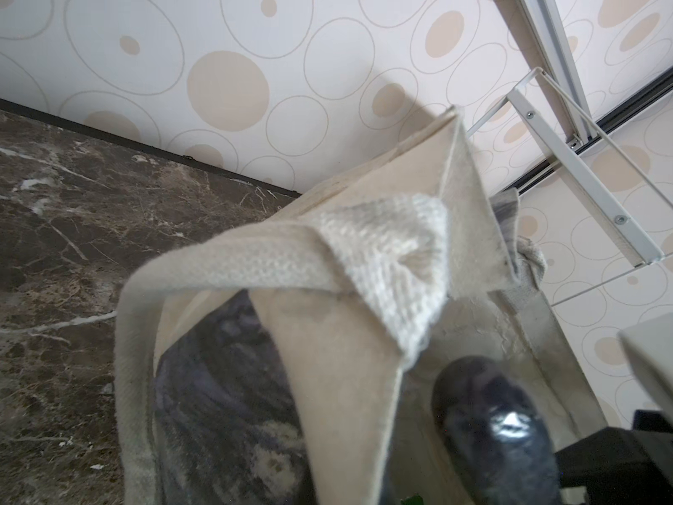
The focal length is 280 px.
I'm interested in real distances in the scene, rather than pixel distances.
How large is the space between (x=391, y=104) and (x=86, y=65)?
0.405 metres

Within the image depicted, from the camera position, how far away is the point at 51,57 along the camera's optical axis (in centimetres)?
30.1

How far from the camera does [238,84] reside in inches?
15.04

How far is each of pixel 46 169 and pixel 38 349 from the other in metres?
0.174

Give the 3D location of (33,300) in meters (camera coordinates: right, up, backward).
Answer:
(-0.246, -0.036, -0.233)

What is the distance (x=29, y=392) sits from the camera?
0.207 meters

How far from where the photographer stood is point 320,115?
0.458m

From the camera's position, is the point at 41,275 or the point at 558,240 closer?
the point at 41,275

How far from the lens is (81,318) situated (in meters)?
0.246

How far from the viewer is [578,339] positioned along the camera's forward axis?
2.237 feet

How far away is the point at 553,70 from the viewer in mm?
466

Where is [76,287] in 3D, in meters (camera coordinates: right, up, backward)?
(-0.231, -0.029, -0.255)

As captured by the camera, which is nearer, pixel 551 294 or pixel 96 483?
pixel 96 483

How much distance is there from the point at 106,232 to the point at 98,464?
194 millimetres

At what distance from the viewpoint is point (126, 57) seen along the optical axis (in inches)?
12.66

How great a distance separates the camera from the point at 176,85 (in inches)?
14.13

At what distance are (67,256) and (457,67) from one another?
560 mm

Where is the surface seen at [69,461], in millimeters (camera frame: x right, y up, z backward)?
(-188, -138, -202)

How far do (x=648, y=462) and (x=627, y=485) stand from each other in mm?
14

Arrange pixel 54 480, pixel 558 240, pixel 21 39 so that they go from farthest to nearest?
1. pixel 558 240
2. pixel 21 39
3. pixel 54 480

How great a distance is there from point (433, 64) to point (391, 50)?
0.270ft

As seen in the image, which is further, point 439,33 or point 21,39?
point 439,33

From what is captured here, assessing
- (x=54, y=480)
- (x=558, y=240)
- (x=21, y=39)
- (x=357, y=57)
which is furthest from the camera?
(x=558, y=240)
